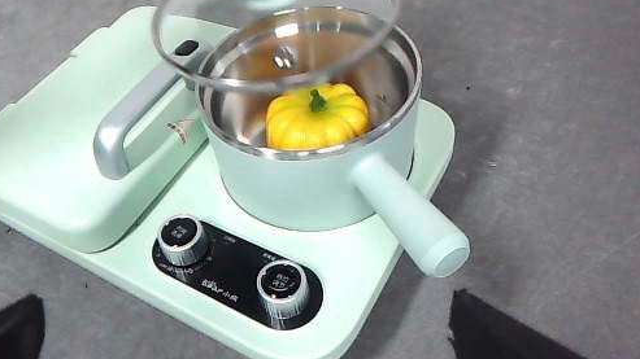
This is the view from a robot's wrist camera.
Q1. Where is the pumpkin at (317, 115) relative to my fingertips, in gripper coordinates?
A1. Right by 5.1 centimetres; down by 4.3 centimetres; forward by 30.5 centimetres

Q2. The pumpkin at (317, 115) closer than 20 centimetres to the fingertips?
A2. No

